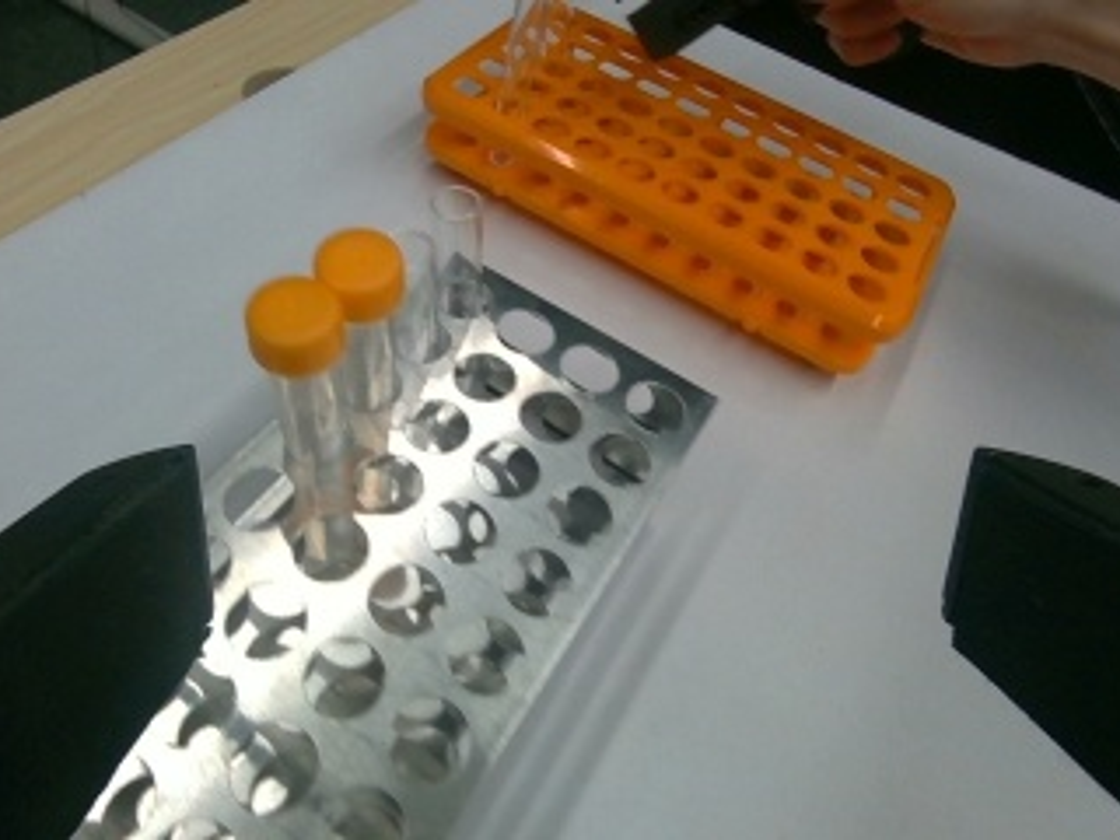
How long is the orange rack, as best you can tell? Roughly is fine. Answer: around 24 cm
